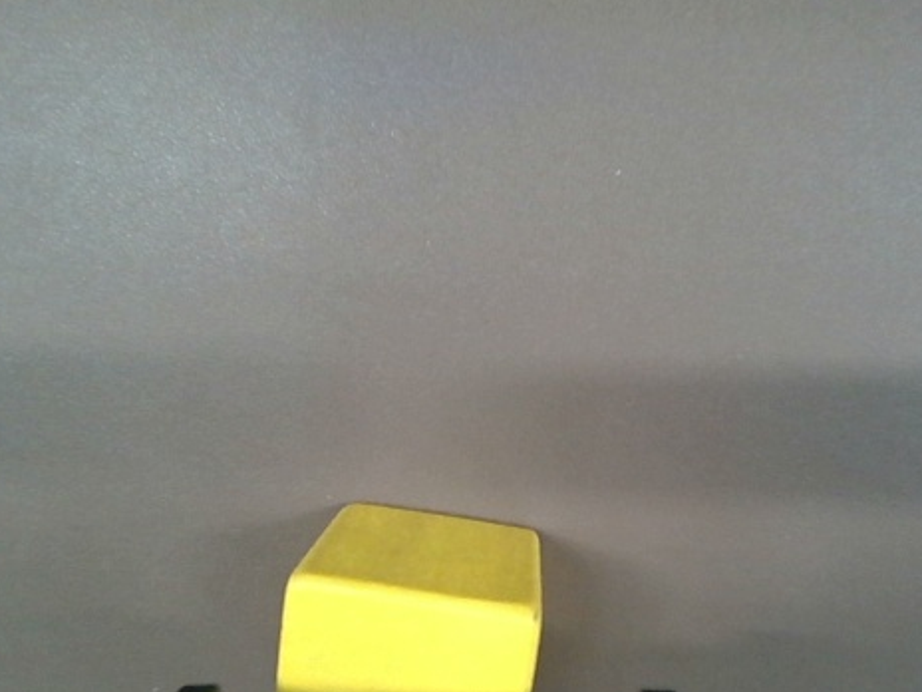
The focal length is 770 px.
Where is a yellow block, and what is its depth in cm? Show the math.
Pixel: (410, 631)
Opposite edges: (280, 642), (531, 681)
Size in the image = √((531 − 280)² + (681 − 642)²) = 254 px
True size ≈ 5.0 cm
Depth = focal length × true size ÷ size in the image = 770 × 5.0 ÷ 254 = 15.2 cm
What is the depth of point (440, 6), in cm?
16.8
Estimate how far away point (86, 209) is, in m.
0.182
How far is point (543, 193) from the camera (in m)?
0.175
